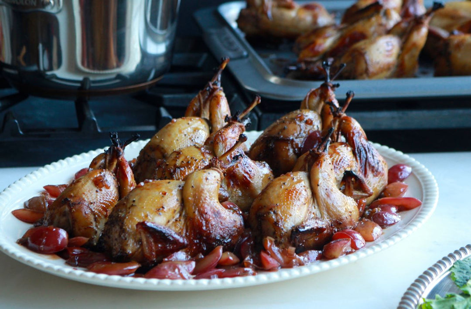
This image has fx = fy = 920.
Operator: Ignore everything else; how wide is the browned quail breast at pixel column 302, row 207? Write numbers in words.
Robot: six centimetres
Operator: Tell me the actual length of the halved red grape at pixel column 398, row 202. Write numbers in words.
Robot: four centimetres
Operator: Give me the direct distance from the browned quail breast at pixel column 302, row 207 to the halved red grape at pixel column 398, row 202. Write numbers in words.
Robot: eleven centimetres
